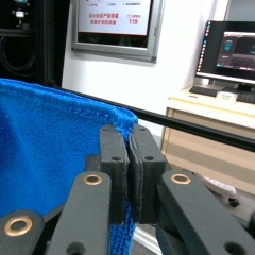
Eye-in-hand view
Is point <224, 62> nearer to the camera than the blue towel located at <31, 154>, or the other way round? the blue towel located at <31, 154>
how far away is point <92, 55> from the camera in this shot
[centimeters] 154.2 centimeters
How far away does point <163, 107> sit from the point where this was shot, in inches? 54.1 inches
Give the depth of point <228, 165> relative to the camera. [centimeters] 131.9 centimeters
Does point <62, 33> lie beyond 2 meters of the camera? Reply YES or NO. NO
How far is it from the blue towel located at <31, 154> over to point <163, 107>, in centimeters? 125.2 centimeters
